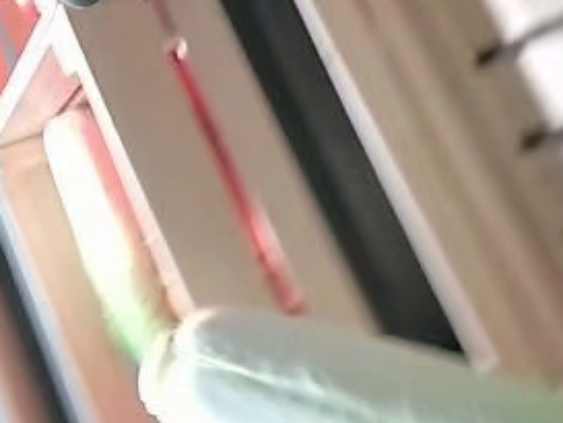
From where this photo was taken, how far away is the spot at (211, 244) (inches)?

17.0 in

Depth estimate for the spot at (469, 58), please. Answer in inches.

21.3 in

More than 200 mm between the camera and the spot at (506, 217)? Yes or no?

yes

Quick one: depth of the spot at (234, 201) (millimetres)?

448 mm

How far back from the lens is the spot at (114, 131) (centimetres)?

41.0 cm

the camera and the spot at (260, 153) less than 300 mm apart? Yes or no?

no

